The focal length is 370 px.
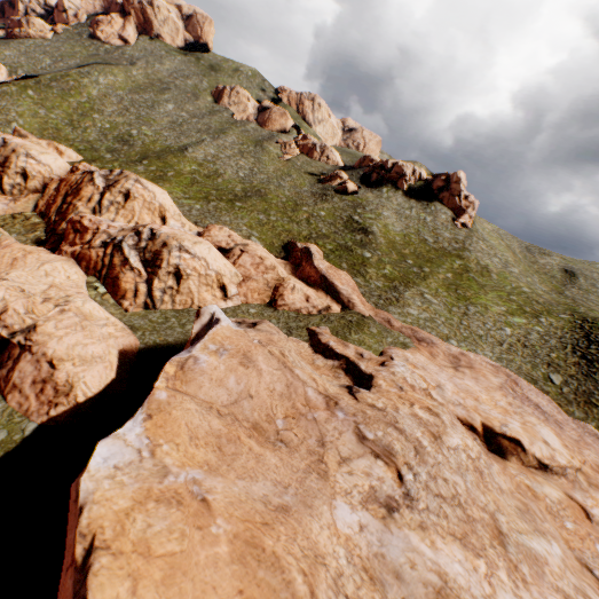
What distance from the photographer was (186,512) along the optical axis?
42.5 feet

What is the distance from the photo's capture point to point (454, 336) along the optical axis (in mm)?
41091

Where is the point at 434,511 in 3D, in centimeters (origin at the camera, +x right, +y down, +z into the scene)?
(625, 980, 1736)

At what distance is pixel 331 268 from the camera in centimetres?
4725

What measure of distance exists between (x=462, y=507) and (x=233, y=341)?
50.9ft

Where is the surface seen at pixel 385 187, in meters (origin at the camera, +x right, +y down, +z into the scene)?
(17.16, -22.59, 73.53)

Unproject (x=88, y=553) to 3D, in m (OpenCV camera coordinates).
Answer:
(-6.10, 7.34, 10.58)

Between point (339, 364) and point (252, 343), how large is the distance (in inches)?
319

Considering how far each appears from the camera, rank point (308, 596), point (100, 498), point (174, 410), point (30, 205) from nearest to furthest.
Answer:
point (308, 596) → point (100, 498) → point (174, 410) → point (30, 205)

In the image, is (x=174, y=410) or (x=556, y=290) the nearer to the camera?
(x=174, y=410)

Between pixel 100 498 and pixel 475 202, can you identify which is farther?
pixel 475 202

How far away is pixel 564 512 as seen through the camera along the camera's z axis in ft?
73.0

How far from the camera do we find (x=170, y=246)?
36.5m

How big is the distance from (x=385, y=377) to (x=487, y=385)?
40.7 feet

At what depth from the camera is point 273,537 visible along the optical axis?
12.9 metres

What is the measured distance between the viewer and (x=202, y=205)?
5780 centimetres

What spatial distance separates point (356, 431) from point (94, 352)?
778 inches

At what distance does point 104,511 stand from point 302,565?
676 cm

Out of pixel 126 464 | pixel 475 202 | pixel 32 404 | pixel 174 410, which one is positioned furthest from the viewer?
pixel 475 202

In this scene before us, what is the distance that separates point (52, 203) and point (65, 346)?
95.4ft

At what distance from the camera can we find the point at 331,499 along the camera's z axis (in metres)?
16.0

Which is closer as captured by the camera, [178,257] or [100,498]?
[100,498]

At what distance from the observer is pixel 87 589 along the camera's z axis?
9455 mm
